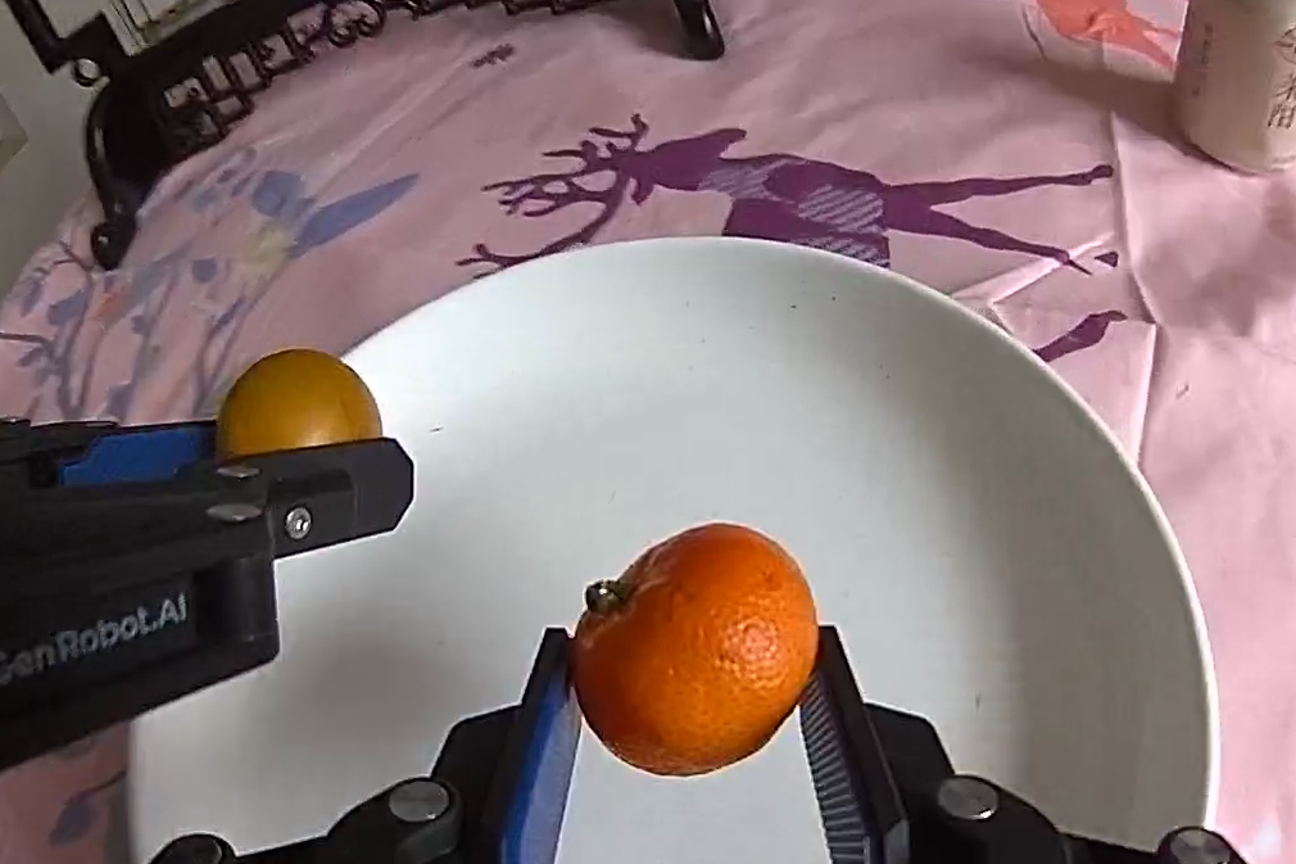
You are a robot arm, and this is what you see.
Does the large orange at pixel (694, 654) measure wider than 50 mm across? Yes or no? no
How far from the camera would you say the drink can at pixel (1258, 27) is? 20.5 cm
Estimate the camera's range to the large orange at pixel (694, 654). 9.9 cm
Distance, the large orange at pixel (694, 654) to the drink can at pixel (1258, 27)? 29.6 cm
